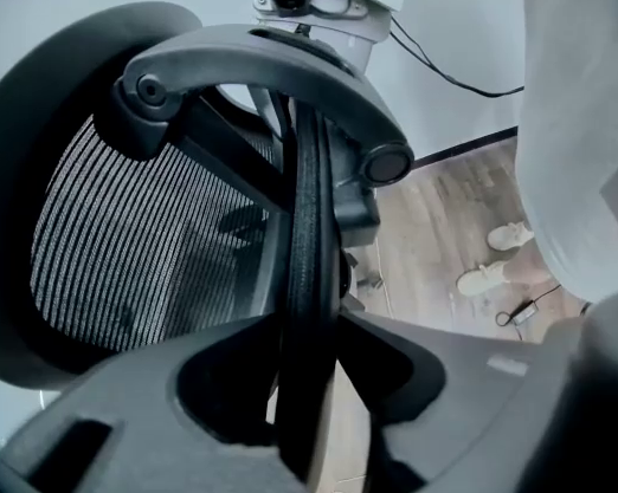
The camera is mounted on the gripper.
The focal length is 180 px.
<question>If I'm looking through this camera, how far away is point <420, 284> in millimetres? A rough figure will do. Return JSON.</question>
<answer>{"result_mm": 823}</answer>
<question>Tell me the distance between the camera and point <384, 303>. [millimetres] A rough figure will do. Return JSON.</question>
<answer>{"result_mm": 909}</answer>
<question>How much is the distance from point <401, 264> to point <444, 157> in millimetres? A rough figure will do. Return JSON.</question>
<answer>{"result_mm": 714}</answer>
<question>How far away from the viewer does point <445, 136> sit in millimetres? A rough figure will do. Return JSON.</question>
<answer>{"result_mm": 780}</answer>
